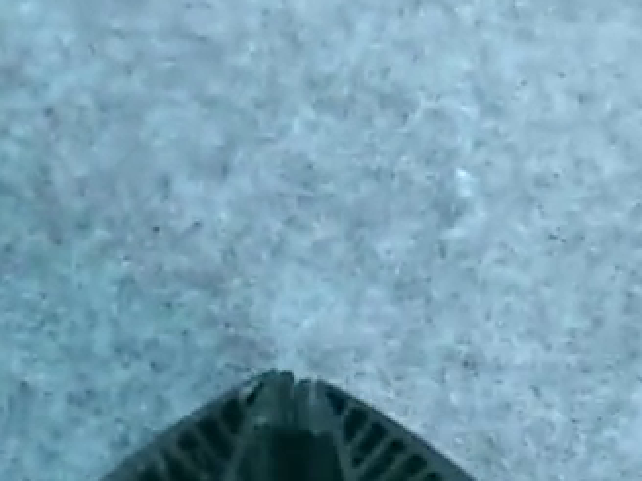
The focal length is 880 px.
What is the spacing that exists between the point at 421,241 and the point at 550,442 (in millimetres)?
41

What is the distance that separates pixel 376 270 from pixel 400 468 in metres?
0.05

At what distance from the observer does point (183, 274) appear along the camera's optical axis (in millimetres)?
150

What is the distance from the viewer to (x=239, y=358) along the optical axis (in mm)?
147

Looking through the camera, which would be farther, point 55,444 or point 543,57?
point 543,57

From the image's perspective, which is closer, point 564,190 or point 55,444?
point 55,444

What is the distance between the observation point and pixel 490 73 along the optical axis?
165 millimetres

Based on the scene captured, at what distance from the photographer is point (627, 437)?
0.15 m

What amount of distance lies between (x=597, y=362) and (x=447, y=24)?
0.224 ft

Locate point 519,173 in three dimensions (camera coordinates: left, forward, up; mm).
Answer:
(-37, 161, 12)

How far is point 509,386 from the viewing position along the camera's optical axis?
0.499 feet

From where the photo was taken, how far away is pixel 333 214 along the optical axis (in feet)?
0.51

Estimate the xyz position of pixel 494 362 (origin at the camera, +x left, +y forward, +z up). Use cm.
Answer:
(-3.0, 15.3, -2.1)

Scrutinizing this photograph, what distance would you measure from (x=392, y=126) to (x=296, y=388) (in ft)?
0.19

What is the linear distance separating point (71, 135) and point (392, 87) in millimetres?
57

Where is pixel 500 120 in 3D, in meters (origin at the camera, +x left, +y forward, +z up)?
(-0.033, 0.163, 0.022)

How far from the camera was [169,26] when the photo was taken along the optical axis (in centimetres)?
15.9

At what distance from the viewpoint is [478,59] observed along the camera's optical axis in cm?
16.5

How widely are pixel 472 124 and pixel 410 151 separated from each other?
1.3 cm

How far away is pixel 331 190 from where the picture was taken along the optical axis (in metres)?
0.16
